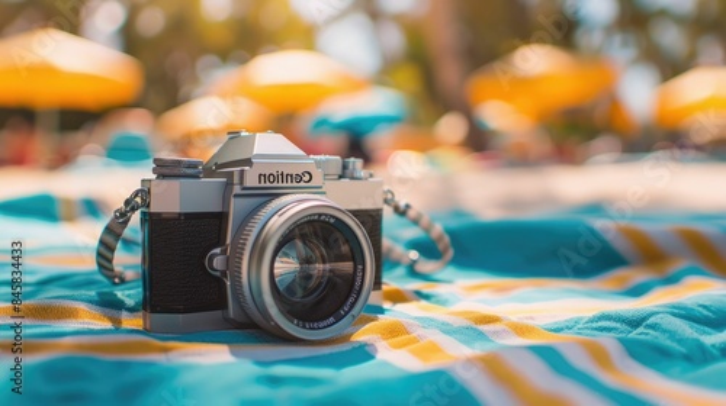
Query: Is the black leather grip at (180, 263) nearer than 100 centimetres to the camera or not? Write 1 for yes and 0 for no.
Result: 1
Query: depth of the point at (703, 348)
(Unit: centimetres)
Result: 54
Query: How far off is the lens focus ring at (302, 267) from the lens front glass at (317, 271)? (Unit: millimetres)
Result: 10
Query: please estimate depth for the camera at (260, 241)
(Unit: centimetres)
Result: 55
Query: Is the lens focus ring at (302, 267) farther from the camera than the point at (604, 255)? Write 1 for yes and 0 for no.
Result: 0
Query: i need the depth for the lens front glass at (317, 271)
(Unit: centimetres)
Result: 58
